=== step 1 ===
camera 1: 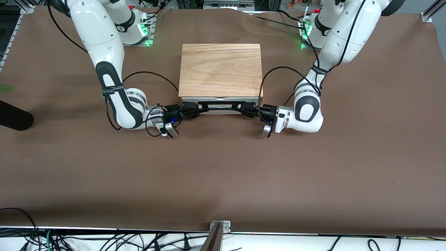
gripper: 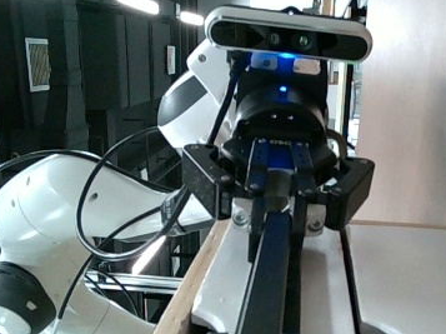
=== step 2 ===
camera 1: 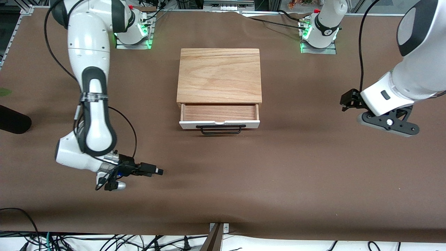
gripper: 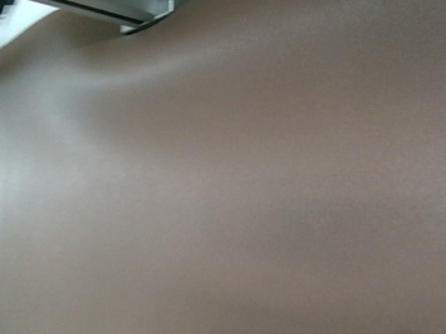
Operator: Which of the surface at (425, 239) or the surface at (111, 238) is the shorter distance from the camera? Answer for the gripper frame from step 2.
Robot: the surface at (425, 239)
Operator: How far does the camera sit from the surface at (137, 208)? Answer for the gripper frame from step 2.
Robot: 417 mm
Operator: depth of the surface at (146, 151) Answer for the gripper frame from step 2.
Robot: 406 mm
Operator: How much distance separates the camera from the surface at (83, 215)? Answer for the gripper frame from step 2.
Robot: 503 mm
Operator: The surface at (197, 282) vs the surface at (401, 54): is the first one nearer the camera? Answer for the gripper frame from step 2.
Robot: no
